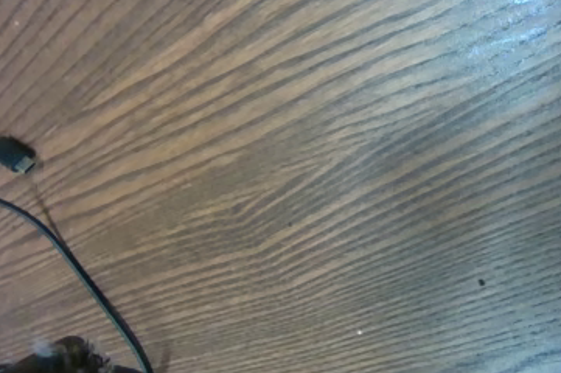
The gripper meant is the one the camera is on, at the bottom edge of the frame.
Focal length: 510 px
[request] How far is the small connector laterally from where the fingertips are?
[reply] left: 18.1 cm
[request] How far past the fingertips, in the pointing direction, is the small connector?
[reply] 17.1 cm
